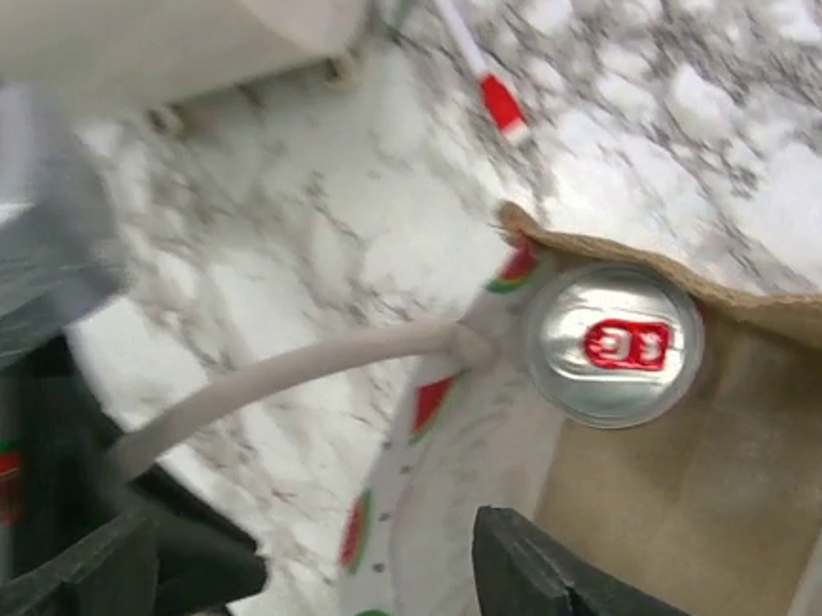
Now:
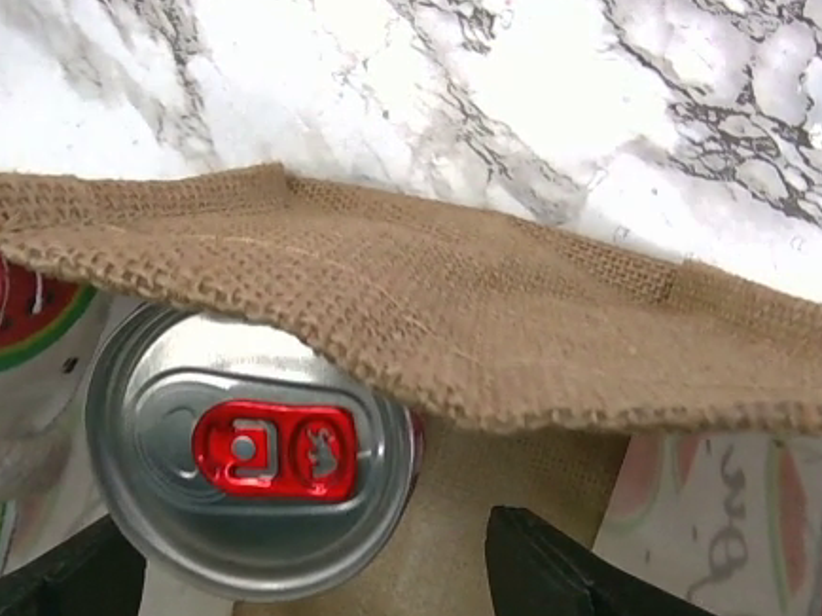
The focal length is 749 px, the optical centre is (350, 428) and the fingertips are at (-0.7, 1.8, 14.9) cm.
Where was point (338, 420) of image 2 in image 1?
[664, 331]
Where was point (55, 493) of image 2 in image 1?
[488, 379]
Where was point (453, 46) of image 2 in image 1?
[726, 194]
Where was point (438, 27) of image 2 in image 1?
[716, 182]
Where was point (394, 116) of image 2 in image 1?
[679, 235]
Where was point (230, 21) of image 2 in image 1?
[574, 177]
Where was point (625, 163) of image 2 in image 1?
out of view
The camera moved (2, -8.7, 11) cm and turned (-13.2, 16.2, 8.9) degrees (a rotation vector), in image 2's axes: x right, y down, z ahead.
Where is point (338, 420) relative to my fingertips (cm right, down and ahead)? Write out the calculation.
Match in image 1: (664, 331)
Lens distortion: small
Corrected for the turn = (664, 331) rotated by (13.2, -16.2, -8.9) degrees = (416, 128)
Disparity in y = 128 - 420 = -292 px
Pixels from centre = 128 - 428 = -300 px
Depth = (focal length · move down - pixels from centre · move ahead) / disparity = (749 · (-8.7) - (-300) · 11) / (-292) = (-6516.3 - (-3300)) / (-292) = -3216.3 / (-292) = 11.0 cm
Right of the camera = (x - centre x) · depth / focal length = (338 - 350) · 11.0 / 749 = -0.2 cm
Down from the camera = (y - centre y) · depth / focal length = (420 - 428) · 11.0 / 749 = -0.1 cm
From the fingertips = (right, down, depth) - fingertips = (-0.2, -0.1, 11.0) - (-0.7, 1.8, 14.9) = (0.5, -1.9, -3.9) cm
If I closed now, would that point be between the fingertips? no
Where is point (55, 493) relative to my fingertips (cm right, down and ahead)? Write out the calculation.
Match in image 1: (488, 379)
Lens distortion: small
Corrected for the turn = (488, 379) rotated by (13.2, -16.2, -8.9) degrees = (252, 196)
Disparity in y = 196 - 493 = -297 px
Pixels from centre = 196 - 428 = -232 px
Depth = (focal length · move down - pixels from centre · move ahead) / disparity = (749 · (-8.7) - (-232) · 11) / (-297) = (-6516.3 - (-2552)) / (-297) = -3964.3 / (-297) = 13.3 cm
Right of the camera = (x - centre x) · depth / focal length = (55 - 350) · 13.3 / 749 = -5.2 cm
Down from the camera = (y - centre y) · depth / focal length = (493 - 428) · 13.3 / 749 = 1.2 cm
From the fingertips = (right, down, depth) - fingertips = (-5.2, 1.2, 13.3) - (-0.7, 1.8, 14.9) = (-4.5, -0.6, -1.6) cm
If I closed now, would that point be between the fingertips? maybe
